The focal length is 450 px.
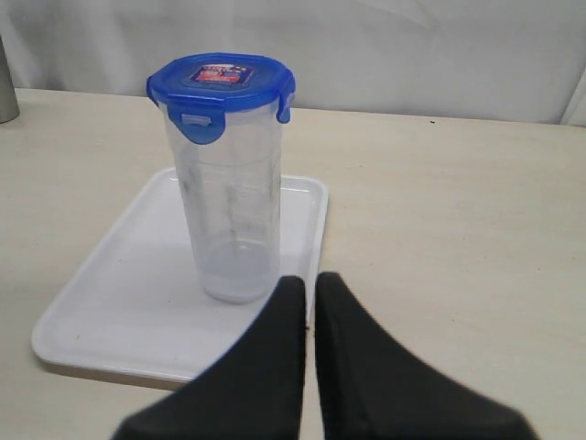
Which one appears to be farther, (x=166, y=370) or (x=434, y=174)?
(x=434, y=174)

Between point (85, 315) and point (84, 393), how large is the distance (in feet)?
0.228

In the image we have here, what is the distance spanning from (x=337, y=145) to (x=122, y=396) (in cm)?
40.1

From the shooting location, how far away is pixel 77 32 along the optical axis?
27.48 inches

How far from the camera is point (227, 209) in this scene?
31.1 centimetres

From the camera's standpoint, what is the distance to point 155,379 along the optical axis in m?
0.309

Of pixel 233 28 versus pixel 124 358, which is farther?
pixel 233 28

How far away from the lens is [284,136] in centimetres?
62.3

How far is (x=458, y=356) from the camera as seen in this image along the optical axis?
32.7cm

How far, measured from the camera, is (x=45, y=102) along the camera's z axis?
71.6 cm

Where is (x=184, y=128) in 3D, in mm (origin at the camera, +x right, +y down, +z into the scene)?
(-64, -43, 266)

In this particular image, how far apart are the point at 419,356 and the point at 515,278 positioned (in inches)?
5.13

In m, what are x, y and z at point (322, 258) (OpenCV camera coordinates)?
(0.028, 0.052, 0.414)

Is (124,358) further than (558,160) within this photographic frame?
No

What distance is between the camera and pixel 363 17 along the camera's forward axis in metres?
0.618

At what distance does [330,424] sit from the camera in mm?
87

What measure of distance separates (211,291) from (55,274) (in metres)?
0.142

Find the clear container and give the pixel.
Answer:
(233, 211)
